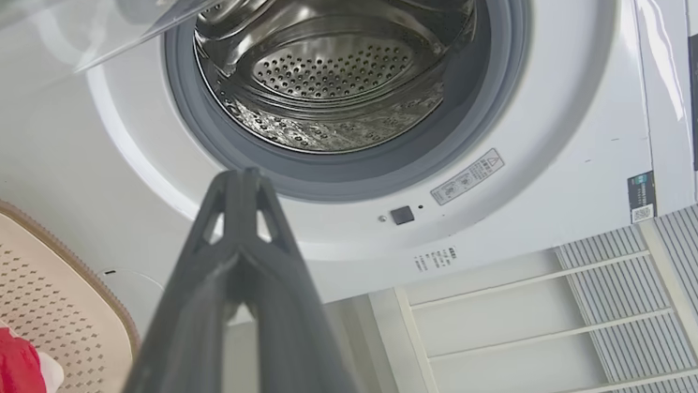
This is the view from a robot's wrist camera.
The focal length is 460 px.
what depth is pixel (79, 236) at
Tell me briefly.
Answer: Pixel (79, 236) sits 557 mm from the camera.
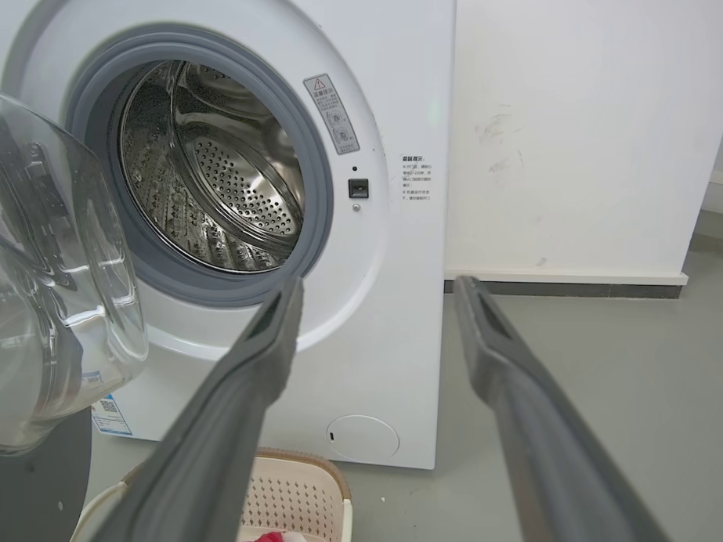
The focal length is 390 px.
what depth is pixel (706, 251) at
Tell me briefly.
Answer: Pixel (706, 251) sits 1254 mm from the camera.
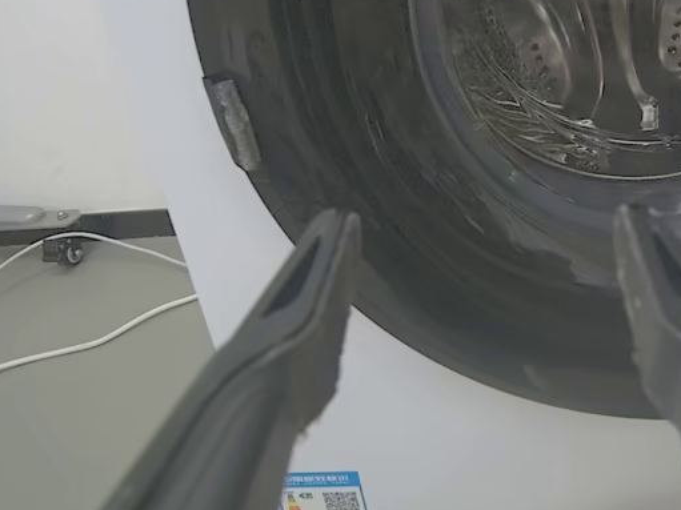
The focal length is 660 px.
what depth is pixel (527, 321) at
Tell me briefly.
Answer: Pixel (527, 321) sits 374 mm from the camera.
